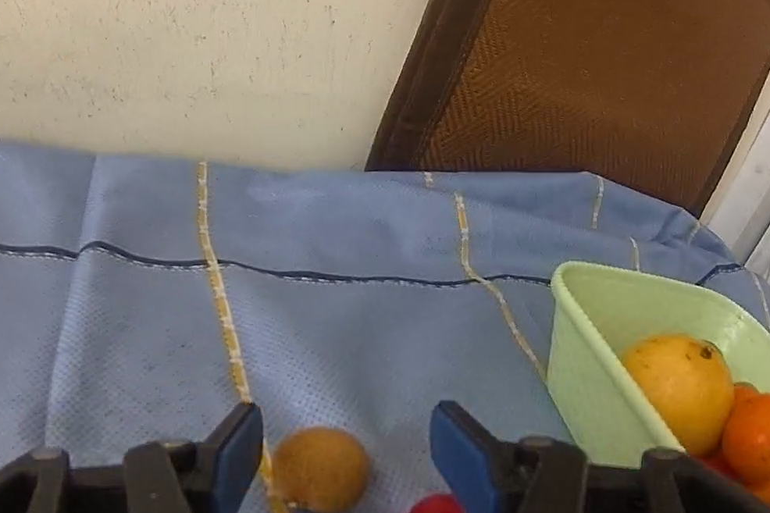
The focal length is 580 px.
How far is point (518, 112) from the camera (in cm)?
37.8
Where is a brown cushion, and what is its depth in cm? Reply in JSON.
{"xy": [591, 17], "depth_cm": 34.5}
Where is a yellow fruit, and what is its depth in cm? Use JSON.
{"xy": [681, 388], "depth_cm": 21.2}
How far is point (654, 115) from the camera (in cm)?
42.1
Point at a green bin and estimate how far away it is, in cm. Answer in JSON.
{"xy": [591, 361], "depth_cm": 22.0}
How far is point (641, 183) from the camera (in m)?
0.468
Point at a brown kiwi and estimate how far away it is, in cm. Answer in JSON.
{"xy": [323, 470], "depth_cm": 16.4}
